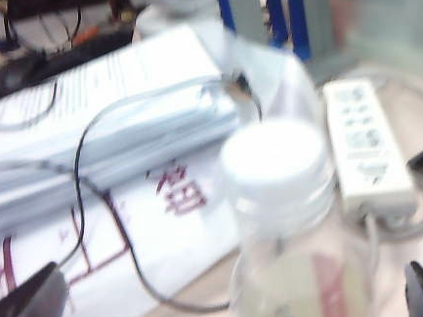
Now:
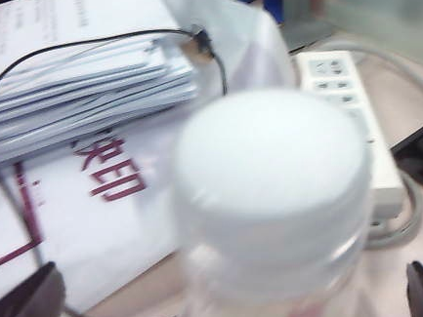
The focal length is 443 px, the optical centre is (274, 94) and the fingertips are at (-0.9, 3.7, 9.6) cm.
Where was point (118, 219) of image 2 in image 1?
[188, 228]
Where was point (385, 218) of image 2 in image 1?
[404, 214]
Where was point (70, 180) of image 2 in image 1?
[148, 202]
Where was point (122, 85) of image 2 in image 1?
[181, 125]
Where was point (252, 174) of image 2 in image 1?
[264, 165]
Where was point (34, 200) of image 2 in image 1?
[123, 218]
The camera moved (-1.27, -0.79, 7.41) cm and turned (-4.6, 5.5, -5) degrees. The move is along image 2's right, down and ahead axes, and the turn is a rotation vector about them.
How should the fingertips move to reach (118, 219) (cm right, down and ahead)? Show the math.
Match in image 1: (188, 228)
Lens distortion: small
Corrected for the turn = (188, 228) rotated by (4.6, -5.5, 5) degrees = (135, 183)
Disparity in y = 183 - 219 = -36 px
Pixels from centre = 183 - 94 = 89 px
Depth = (focal length * move down - pixels from centre * move ahead) / disparity = (443 * (-0.79) - 89 * 7.41) / (-36) = (-349.97 - 659.49) / (-36) = -1009.46 / (-36) = 28.0 cm
Right of the camera = (x - centre x) * depth / focal length = (118 - 274) * 28.0 / 443 = -9.9 cm
Down from the camera = (y - centre y) * depth / focal length = (219 - 94) * 28.0 / 443 = 7.9 cm
From the fingertips = (right, down, depth) - fingertips = (-9.9, 7.9, 28.0) - (-0.9, 3.7, 9.6) = (-9.0, 4.2, 18.4) cm
If I closed now, would that point be between the fingertips? no
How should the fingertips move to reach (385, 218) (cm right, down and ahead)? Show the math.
Match in image 1: (404, 214)
Lens distortion: small
Corrected for the turn = (404, 214) rotated by (4.6, -5.5, 5) degrees = (348, 183)
Disparity in x = 348 - 385 = -37 px
Pixels from centre = 348 - 274 = 74 px
Depth = (focal length * move right - pixels from centre * move ahead) / disparity = (443 * (-1.27) - 74 * 7.41) / (-37) = (-562.61 - 548.34) / (-37) = -1110.95 / (-37) = 30.0 cm
Right of the camera = (x - centre x) * depth / focal length = (385 - 274) * 30.0 / 443 = 7.5 cm
Down from the camera = (y - centre y) * depth / focal length = (218 - 94) * 30.0 / 443 = 8.4 cm
From the fingertips = (right, down, depth) - fingertips = (7.5, 8.4, 30.0) - (-0.9, 3.7, 9.6) = (8.4, 4.7, 20.4) cm
If I closed now, would that point be between the fingertips? no
